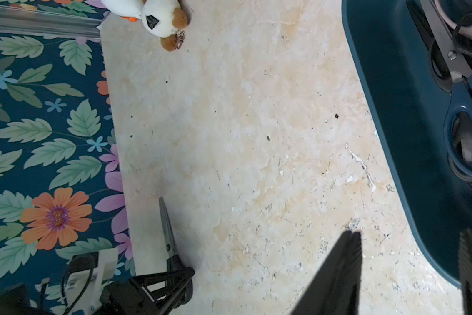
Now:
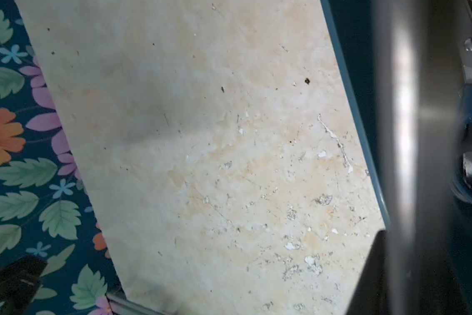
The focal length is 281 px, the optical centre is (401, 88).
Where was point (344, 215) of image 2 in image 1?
[370, 236]
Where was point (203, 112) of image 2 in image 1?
[250, 162]
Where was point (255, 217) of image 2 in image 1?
[290, 257]
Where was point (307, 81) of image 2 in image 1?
[336, 116]
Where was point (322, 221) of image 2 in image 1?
hidden
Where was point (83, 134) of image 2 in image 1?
[143, 206]
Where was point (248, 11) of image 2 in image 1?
[291, 70]
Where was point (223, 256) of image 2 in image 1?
[257, 311]
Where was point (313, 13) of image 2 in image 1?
[339, 62]
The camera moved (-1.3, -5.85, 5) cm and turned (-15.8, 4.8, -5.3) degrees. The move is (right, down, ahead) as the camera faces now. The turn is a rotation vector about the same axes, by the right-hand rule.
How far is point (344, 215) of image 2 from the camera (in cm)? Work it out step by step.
In image 1: (370, 236)
Lens distortion: small, but non-square pixels can throw off triangulation
Depth by eye: about 26.6 cm
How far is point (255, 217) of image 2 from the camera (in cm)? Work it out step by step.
In image 1: (290, 257)
Lens distortion: small, but non-square pixels can throw off triangulation
Depth by eye: about 32.6 cm
